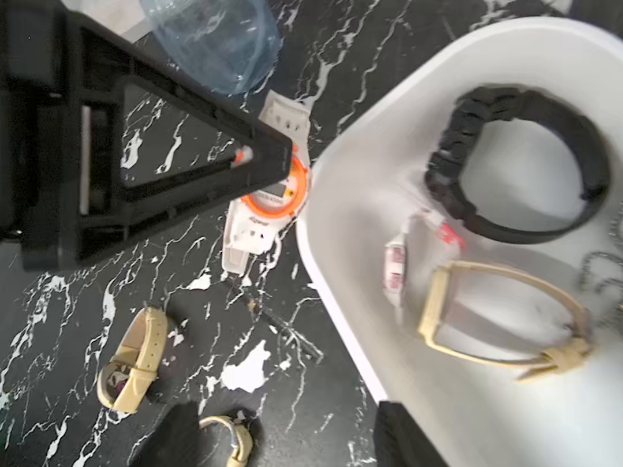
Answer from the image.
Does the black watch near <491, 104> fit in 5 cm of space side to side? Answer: no
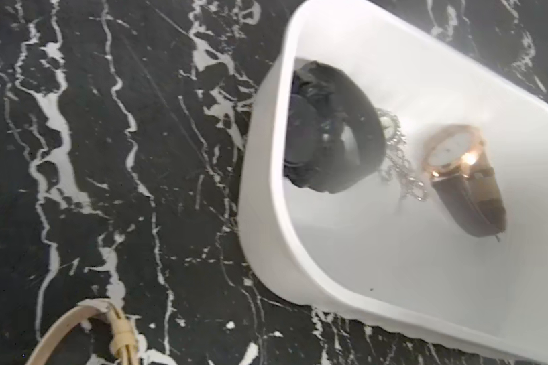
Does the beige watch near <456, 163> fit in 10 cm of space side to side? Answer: yes
